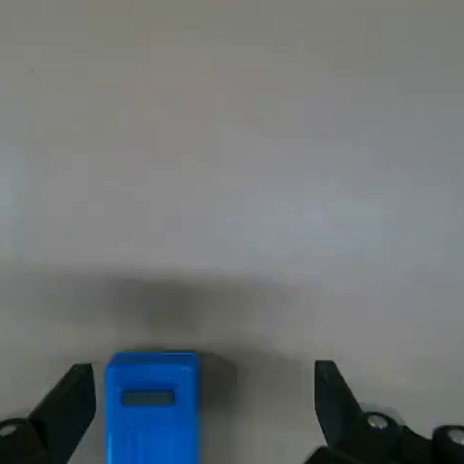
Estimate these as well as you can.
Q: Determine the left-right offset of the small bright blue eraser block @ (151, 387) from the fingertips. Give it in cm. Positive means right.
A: -4
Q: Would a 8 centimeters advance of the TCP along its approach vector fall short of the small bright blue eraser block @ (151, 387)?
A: No.
